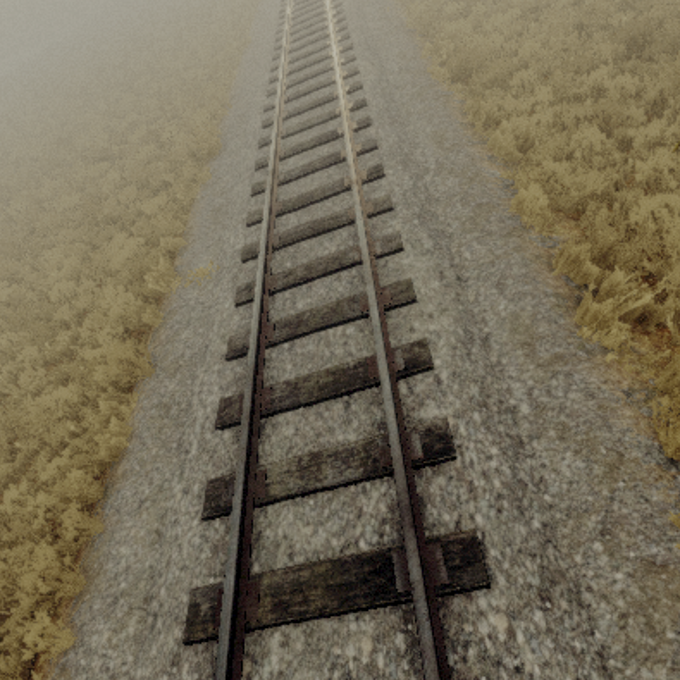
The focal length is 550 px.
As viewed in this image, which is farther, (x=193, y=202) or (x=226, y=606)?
(x=193, y=202)

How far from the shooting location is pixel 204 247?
975 centimetres

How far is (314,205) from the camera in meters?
9.01

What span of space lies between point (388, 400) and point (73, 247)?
9.62 metres

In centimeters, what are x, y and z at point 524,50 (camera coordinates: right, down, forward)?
(362, -574, 1068)

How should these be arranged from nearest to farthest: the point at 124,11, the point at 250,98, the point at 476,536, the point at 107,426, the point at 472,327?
the point at 476,536
the point at 472,327
the point at 107,426
the point at 250,98
the point at 124,11

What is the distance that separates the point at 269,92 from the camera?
46.3 ft

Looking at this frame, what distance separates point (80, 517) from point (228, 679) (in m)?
2.74

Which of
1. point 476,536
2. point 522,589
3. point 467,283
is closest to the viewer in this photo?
point 522,589

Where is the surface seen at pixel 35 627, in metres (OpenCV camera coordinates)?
(-2.79, 2.61, 5.10)

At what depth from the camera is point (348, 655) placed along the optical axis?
4.15 m

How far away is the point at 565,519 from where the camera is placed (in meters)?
4.42

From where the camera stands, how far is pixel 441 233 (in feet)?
24.5

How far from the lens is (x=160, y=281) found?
9433 mm

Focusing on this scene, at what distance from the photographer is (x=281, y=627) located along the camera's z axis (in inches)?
175

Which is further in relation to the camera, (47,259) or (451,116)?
(47,259)

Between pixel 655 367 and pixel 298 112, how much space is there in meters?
9.57

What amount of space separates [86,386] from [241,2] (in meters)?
26.6

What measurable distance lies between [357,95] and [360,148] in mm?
2845

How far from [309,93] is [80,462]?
9.99m

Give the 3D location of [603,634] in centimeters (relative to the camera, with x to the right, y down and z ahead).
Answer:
(173, 193, 385)

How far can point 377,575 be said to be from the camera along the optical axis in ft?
14.5

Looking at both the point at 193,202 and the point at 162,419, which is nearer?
the point at 162,419
